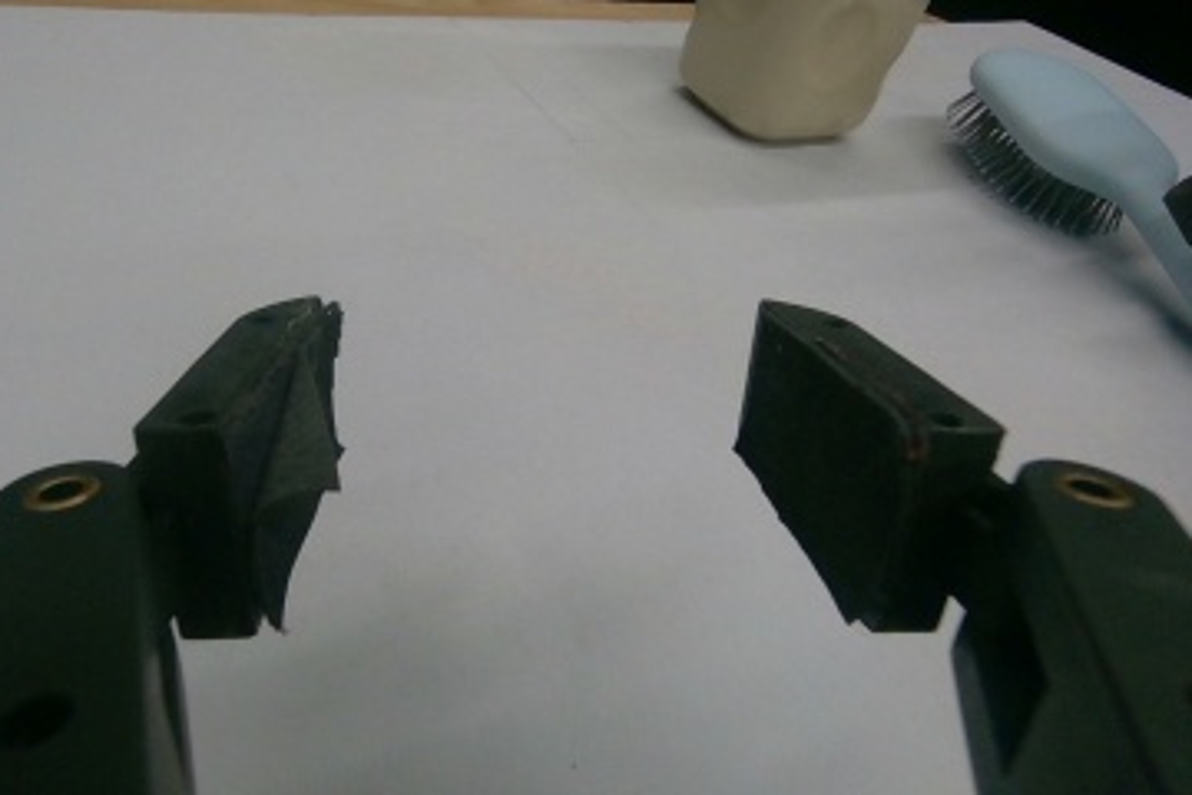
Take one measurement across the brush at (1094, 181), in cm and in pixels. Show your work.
Actual span ≈ 6.1 cm
Edges: (1065, 229), (1134, 116)
Apparent span = √((1134 - 1065)² + (229 - 116)²) = 132 px
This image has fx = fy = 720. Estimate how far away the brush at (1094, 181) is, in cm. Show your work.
Distance from the camera = focal length · actual span / apparent span = 720 · 6.1 / 132 = 33.3 cm
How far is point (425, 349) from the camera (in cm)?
20.7
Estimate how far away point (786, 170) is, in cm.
33.3
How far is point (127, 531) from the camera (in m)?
0.066
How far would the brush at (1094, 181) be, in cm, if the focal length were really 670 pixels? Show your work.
Distance from the camera = focal length · actual span / apparent span = 670 · 6.1 / 132 = 31.0 cm
